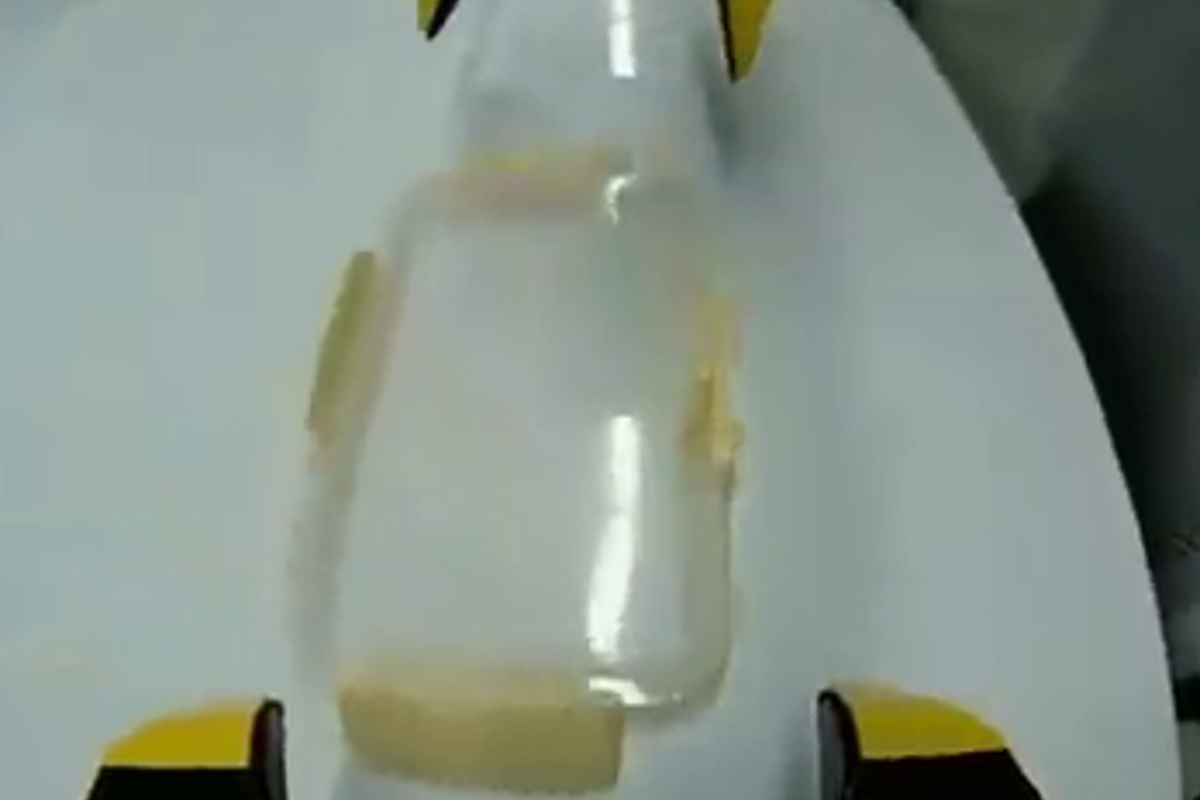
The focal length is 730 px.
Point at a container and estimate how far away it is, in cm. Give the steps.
Location: (522, 429)
Endpoints: (310, 458), (734, 479)
Span in pixels = sqrt((734 - 310)^2 + (479 - 458)^2) = 425 px
Physical span ≈ 11.8 cm
Distance = focal length * physical span / span in pixels = 730 * 11.8 / 425 = 20.3 cm
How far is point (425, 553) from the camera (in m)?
0.181
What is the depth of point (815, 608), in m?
0.164
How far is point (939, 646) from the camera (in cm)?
15.4
